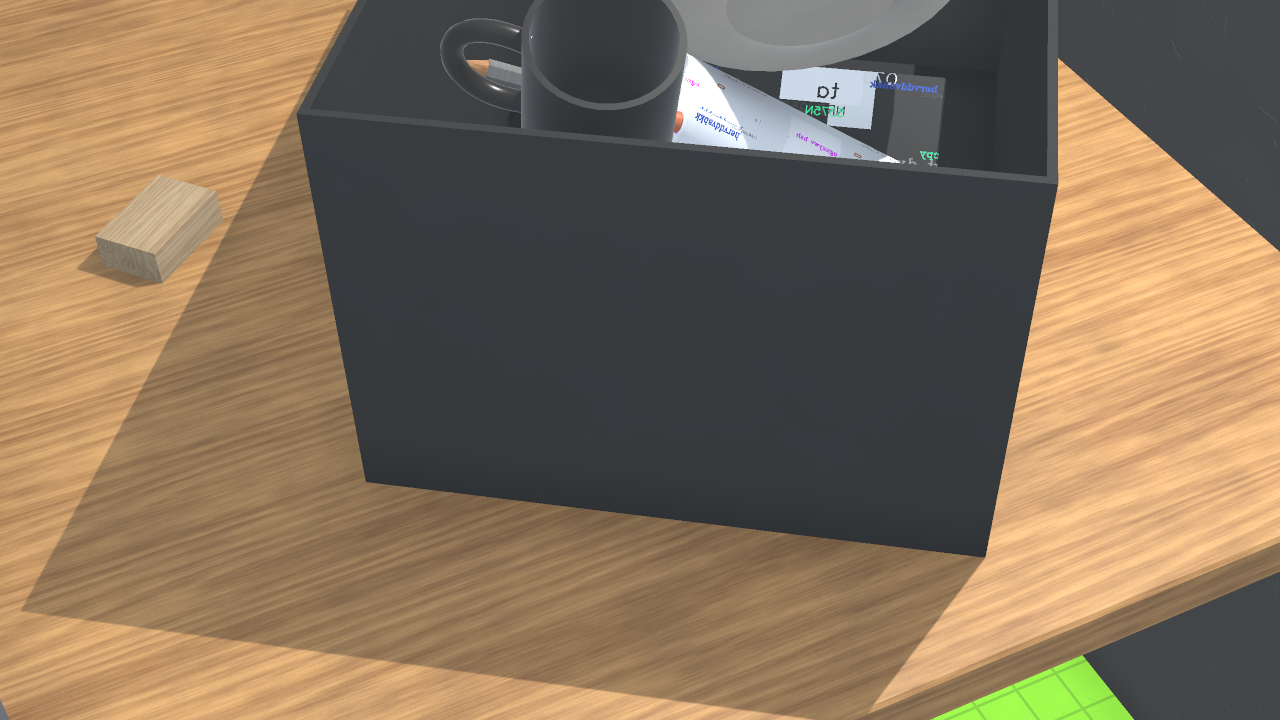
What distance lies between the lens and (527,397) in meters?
0.775

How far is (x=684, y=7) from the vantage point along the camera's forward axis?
2.816 feet

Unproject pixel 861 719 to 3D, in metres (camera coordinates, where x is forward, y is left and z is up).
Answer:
(0.738, -0.096, -0.155)

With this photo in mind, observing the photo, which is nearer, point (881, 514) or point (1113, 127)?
point (881, 514)

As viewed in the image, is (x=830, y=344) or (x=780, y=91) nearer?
(x=830, y=344)

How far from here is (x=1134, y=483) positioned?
82.9 centimetres

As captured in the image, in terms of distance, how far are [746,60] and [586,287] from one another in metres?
0.160

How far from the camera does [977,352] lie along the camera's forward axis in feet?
2.328

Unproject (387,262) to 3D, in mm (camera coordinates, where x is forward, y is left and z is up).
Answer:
(732, 108, 42)

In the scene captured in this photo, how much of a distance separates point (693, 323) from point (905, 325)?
89mm

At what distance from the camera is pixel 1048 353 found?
0.895 m

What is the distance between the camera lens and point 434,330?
0.756 meters

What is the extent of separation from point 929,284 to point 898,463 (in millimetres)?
107

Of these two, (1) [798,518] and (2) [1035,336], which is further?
(2) [1035,336]

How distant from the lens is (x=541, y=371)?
0.762m

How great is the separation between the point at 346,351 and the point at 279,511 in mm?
100

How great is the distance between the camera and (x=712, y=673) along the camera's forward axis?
752 millimetres

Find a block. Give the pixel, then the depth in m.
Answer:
(159, 228), 0.947 m
